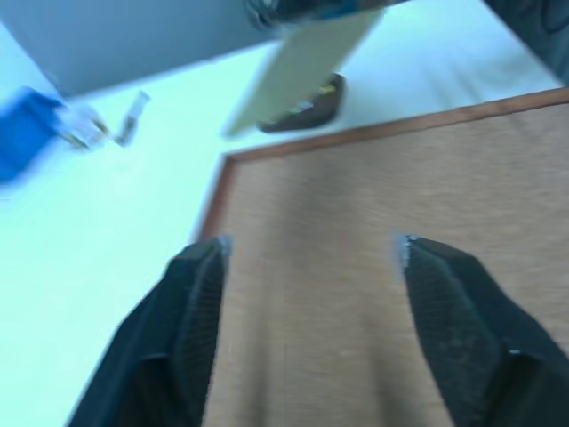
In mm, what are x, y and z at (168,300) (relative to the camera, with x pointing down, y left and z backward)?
(17, 23, -70)

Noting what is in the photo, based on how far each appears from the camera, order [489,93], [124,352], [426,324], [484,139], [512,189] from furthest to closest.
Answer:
[489,93] → [484,139] → [512,189] → [426,324] → [124,352]

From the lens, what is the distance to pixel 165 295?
7.1 cm

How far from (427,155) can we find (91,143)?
0.499 m

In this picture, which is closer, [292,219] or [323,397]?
[323,397]

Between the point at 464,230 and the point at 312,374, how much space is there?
0.399 feet

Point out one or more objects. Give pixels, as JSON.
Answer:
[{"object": "green note", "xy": [302, 63]}, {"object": "tray", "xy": [306, 105]}]

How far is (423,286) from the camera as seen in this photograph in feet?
0.287

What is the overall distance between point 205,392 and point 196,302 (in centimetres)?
2.2

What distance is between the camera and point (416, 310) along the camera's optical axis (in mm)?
93

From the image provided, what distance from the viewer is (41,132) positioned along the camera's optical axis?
572 mm

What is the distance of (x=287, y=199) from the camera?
0.285 m

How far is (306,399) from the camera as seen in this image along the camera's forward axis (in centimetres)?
17.4

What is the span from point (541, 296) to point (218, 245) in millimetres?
163

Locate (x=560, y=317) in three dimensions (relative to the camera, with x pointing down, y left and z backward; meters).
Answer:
(0.047, -0.127, -0.159)

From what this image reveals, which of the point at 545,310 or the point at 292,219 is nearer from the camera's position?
the point at 545,310

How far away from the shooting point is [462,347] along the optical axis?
6.9cm

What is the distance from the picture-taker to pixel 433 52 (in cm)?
38.0
